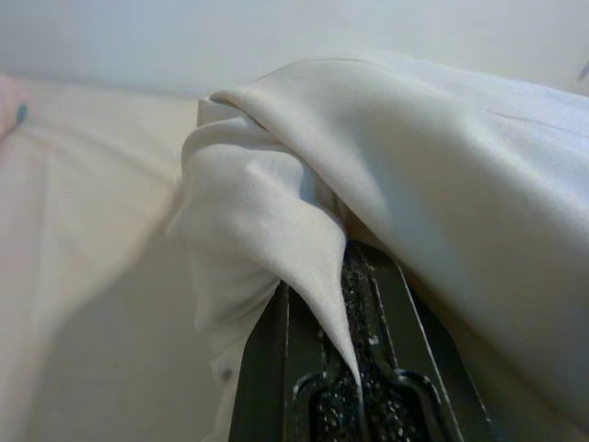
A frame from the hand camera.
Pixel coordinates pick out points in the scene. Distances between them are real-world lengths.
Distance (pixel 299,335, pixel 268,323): 7 mm
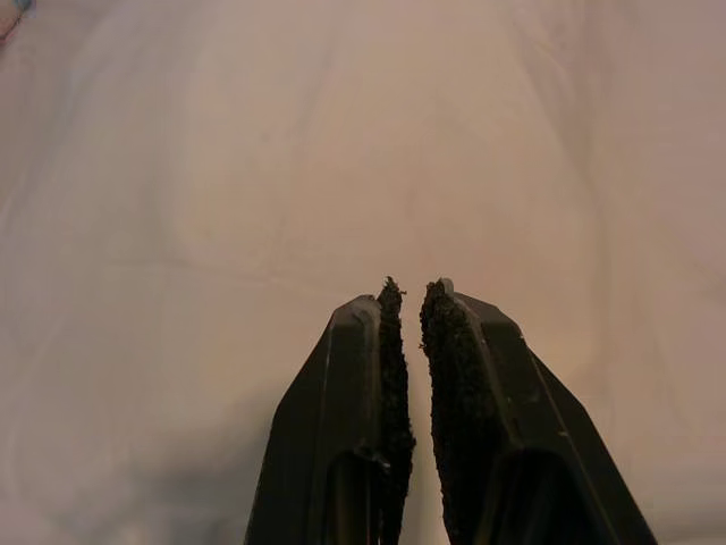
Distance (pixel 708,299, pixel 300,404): 329 mm
